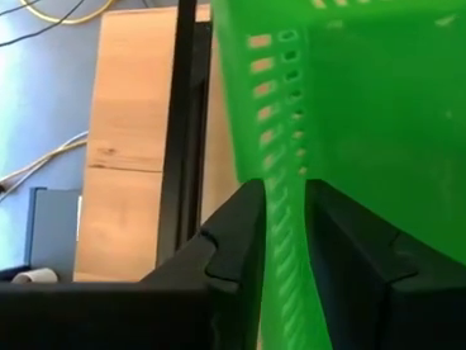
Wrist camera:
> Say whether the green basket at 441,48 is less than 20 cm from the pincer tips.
yes
